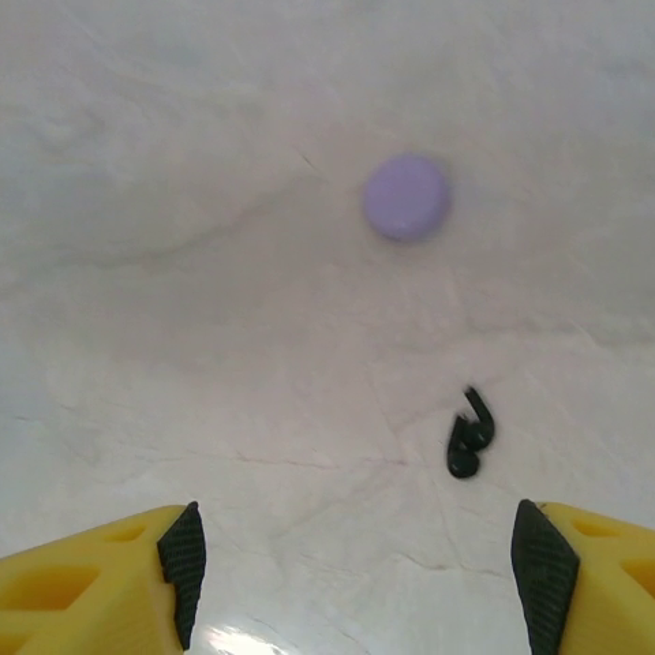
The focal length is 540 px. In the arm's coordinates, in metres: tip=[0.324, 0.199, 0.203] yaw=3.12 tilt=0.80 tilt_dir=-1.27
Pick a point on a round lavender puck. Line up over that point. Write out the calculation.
Round lavender puck: at (405, 197)
Where the gripper would land: (475, 502)
Gap right in the image ≈ -0.024 m
Gap up in the image ≈ 0.165 m
Image right, in the arm's axes = (cos(yaw), sin(yaw)) = (cos(3.12), sin(3.12)) = (-1.000, 0.022)
Image up, in the arm's axes = (-sin(yaw), cos(yaw)) = (-0.022, -1.000)
Move = gap right × image right + gap up × image up = -0.024 × (-1.000, 0.022) + 0.165 × (-0.022, -1.000) = (0.020, -0.166) m
Goal = tip + move = (0.324, 0.199) + (0.020, -0.166) = (0.344, 0.033) m
Distance to move = √(0.020² + (-0.166)²) = 0.167 m
Lined up already (within 0.02 m)? 0.167 ≥ 0.02, so no
